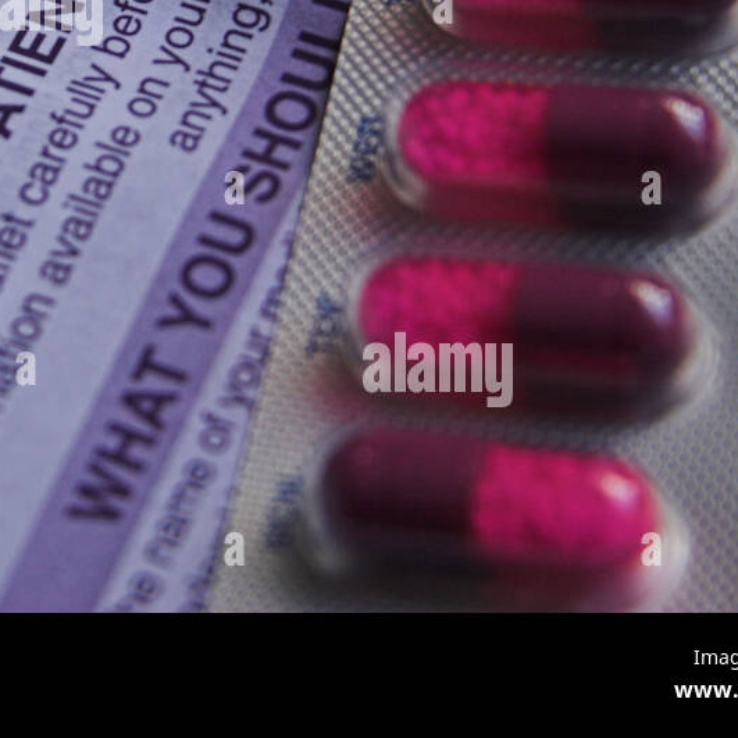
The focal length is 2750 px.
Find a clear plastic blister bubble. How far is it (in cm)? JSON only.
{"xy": [489, 520], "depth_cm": 13.8}
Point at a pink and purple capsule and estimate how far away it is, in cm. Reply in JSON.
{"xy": [559, 154], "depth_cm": 14.6}
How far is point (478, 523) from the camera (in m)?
0.138
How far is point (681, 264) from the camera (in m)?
0.145
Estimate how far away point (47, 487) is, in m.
0.143
